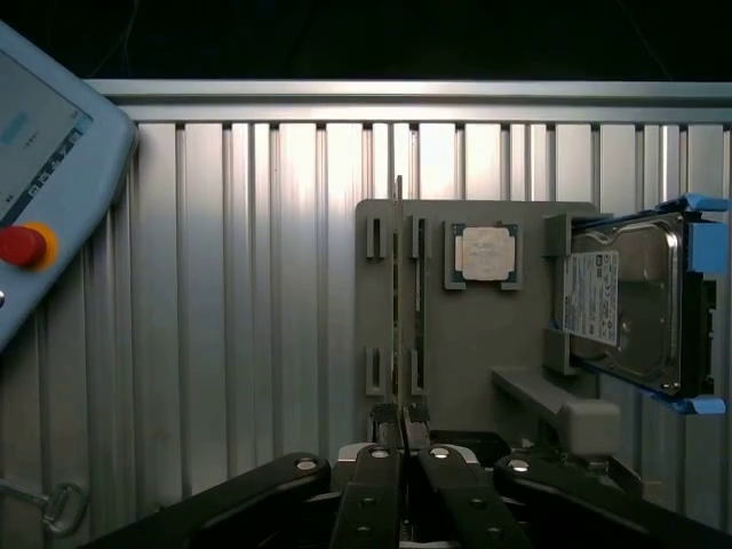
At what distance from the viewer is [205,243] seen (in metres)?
0.381

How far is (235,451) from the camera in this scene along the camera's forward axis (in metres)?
0.383

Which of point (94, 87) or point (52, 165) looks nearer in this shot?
point (52, 165)

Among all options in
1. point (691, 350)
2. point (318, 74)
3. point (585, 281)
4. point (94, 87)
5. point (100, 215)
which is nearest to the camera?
point (691, 350)

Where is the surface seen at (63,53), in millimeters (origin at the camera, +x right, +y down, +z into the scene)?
(-826, -623, 1222)

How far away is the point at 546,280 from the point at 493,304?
0.050m

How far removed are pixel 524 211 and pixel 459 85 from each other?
0.121 meters

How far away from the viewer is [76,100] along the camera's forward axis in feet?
1.128

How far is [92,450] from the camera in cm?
38.1

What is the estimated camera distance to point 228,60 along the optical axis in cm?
117.2

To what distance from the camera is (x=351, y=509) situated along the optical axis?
0.081m

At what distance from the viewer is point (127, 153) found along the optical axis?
35.2 centimetres

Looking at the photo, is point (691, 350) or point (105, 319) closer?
point (691, 350)

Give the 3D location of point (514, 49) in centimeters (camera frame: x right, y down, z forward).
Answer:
(39.9, -61.6, 119.3)

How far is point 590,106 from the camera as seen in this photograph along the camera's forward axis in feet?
1.282

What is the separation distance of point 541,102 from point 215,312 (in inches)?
13.17

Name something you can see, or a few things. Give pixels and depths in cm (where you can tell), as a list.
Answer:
- teach pendant (40, 173): 34.5 cm
- ram (396, 286)
- hard drive (622, 302): 28.0 cm
- holder (482, 342): 38.1 cm

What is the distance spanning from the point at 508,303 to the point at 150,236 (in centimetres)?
30.8
